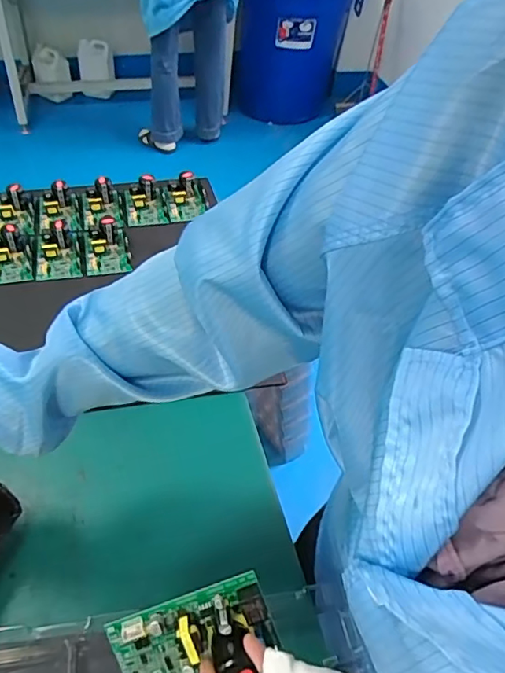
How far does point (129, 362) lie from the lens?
40.5 centimetres

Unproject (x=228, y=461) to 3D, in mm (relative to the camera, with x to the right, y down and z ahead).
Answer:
(-32, 151, 642)

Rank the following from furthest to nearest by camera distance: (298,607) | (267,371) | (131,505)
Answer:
(131,505)
(298,607)
(267,371)

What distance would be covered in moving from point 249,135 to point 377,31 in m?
0.597

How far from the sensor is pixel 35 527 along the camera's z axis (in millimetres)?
525

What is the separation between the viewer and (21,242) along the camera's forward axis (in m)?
0.785

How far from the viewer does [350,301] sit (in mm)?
291

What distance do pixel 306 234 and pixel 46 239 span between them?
610 millimetres

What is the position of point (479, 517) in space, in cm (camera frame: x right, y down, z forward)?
(9.0, 7.3, 22.7)

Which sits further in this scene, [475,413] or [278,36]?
[278,36]

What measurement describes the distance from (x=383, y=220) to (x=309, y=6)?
6.610 ft

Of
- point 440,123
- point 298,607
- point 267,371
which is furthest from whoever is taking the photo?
point 298,607

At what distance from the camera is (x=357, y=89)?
2.284 metres

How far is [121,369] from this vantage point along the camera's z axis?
40.7 cm

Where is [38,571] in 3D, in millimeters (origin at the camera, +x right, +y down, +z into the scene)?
(-212, 233, 500)

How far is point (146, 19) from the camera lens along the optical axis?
5.643 ft

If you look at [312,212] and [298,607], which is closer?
[312,212]

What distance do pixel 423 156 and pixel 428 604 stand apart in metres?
0.193

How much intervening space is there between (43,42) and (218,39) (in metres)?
0.868

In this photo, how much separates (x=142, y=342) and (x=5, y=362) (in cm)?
10.9

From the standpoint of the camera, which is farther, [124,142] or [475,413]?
[124,142]

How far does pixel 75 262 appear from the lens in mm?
786

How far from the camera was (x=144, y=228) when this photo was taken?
0.859 metres
